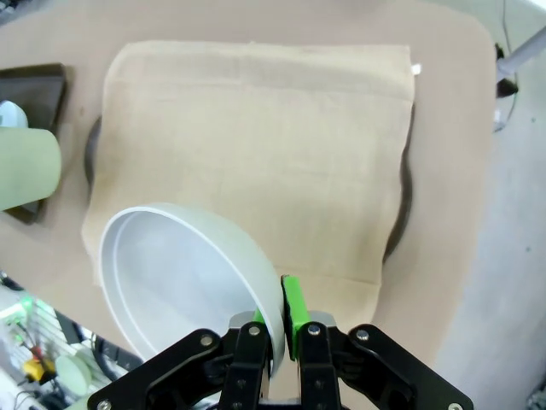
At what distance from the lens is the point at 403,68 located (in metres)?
0.32

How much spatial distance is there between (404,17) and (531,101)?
1.28 metres

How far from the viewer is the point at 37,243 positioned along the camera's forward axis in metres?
0.45

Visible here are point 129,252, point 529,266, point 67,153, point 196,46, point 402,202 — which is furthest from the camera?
point 529,266

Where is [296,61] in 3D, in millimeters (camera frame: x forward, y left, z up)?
(331, -22, 173)

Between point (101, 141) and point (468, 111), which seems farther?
point (101, 141)

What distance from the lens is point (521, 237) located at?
1.10m

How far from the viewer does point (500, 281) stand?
3.704ft

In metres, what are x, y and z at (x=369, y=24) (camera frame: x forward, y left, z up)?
(0.328, -0.116, 0.234)

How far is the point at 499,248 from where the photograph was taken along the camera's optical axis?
112.4 centimetres

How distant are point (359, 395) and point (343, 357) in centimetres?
33.5

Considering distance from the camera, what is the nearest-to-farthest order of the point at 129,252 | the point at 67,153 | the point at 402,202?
the point at 129,252 < the point at 402,202 < the point at 67,153

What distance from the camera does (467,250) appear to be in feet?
1.06

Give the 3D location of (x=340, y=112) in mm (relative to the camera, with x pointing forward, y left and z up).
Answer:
(335, -72, 112)

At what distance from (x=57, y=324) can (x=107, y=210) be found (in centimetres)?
50.9

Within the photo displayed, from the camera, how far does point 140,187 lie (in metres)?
0.38

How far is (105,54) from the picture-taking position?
1.301 ft

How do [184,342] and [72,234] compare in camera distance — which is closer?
[184,342]

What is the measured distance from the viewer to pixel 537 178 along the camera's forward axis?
1.06 metres

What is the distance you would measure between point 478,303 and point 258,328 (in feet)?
4.72

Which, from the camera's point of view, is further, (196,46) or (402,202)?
(196,46)

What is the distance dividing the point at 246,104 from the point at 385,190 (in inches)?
7.43

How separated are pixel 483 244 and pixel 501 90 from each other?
0.67m
